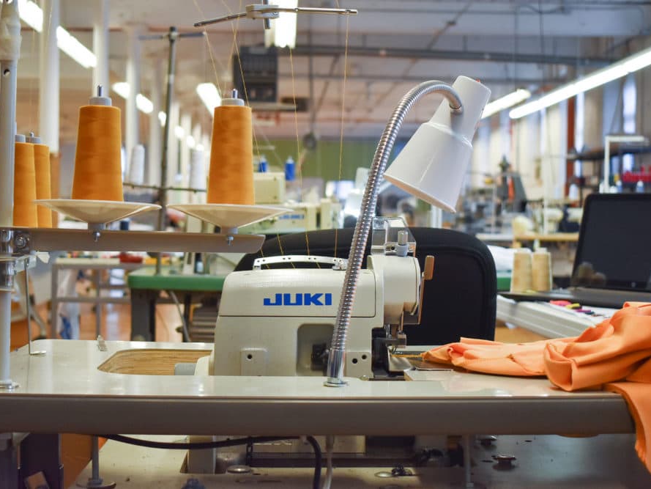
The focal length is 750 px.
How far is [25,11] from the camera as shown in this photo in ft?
16.4

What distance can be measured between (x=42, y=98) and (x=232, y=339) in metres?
6.42

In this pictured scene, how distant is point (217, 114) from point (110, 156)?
20 centimetres

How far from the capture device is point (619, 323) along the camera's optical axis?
1.22 metres

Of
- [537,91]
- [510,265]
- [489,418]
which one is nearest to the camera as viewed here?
[489,418]

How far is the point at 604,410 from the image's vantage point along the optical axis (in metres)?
1.11

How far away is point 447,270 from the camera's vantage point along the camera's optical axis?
6.48 feet

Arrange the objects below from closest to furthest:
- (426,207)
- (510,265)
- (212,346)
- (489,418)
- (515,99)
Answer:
1. (489,418)
2. (212,346)
3. (510,265)
4. (426,207)
5. (515,99)

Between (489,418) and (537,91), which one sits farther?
(537,91)

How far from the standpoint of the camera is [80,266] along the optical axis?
4.72 metres

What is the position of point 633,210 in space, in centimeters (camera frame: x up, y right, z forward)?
(11, 103, 252)

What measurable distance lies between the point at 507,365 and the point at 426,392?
0.23 meters

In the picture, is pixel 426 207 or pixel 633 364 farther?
pixel 426 207

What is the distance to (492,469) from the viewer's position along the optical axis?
128cm

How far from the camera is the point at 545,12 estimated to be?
9.32 m

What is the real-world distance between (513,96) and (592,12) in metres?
1.93

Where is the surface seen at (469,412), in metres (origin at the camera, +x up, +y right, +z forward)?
(-0.24, 0.21, 1.09)

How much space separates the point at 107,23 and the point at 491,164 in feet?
37.2

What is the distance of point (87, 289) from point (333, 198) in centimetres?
236

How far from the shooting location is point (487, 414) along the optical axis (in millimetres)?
1095

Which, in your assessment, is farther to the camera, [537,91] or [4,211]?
[537,91]

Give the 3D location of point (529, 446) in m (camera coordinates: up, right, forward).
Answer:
(-0.38, 0.38, 1.41)

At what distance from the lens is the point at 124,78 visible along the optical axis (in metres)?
12.3
